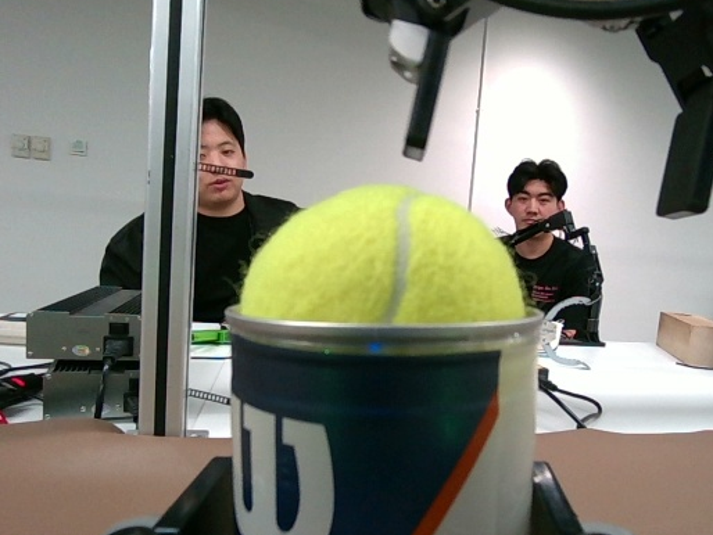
(1) From the fingertips, how far forward (along the gripper axis) is the aluminium post near (174, 193)?
Solution: 334 millimeters
(2) I need to center on the aluminium post near (174, 193). Shift left or right?
Solution: left
(3) how far left-right is the can near (383, 470) relative to the hand
Solution: 5 millimeters right
(4) Please report the distance between the fingertips and the ball near (383, 255).
Solution: 93 millimeters
